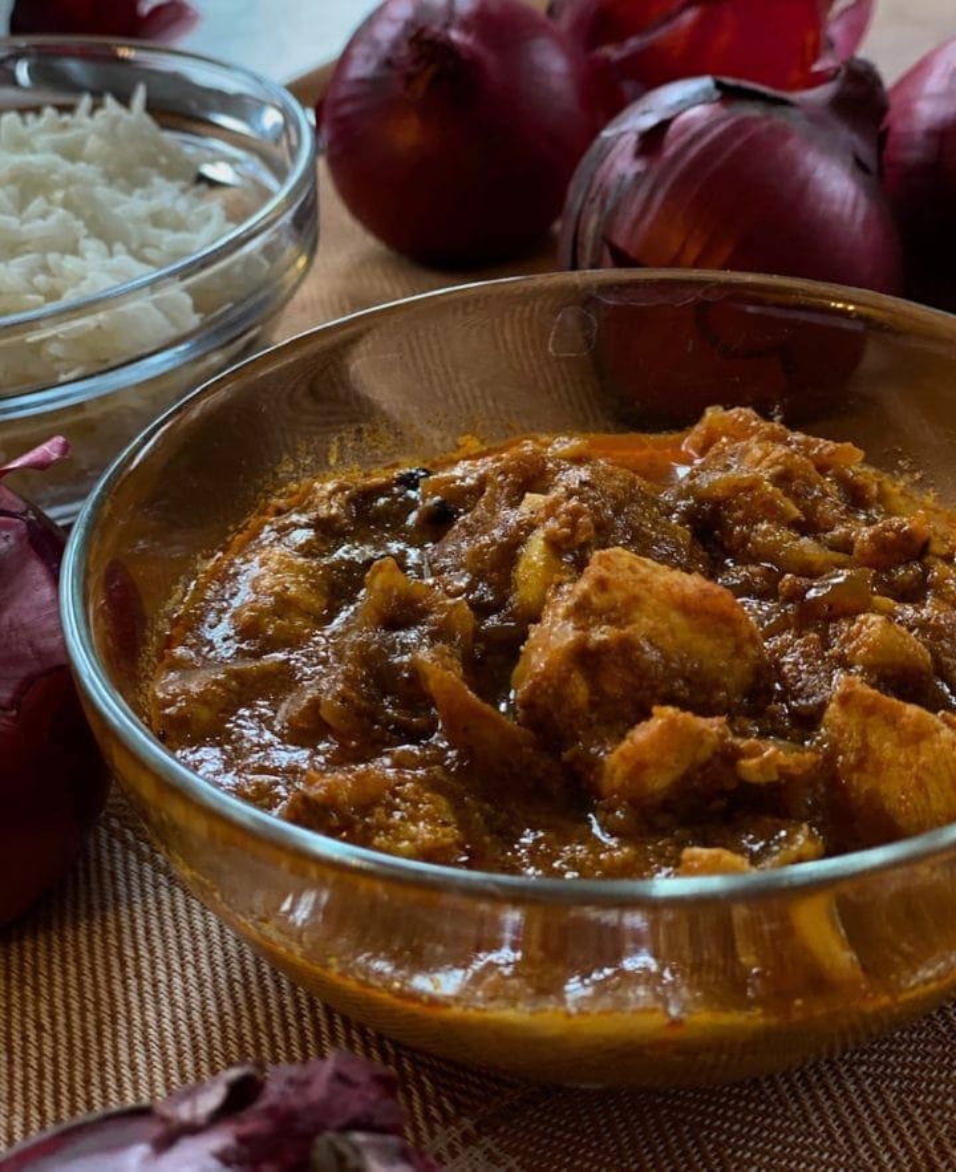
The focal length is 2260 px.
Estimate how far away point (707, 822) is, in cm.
36.1
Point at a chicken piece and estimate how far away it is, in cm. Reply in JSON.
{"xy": [632, 652], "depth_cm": 37.1}
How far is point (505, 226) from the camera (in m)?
0.596
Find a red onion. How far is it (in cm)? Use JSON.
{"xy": [741, 183], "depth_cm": 51.1}
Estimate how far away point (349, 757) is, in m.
0.377
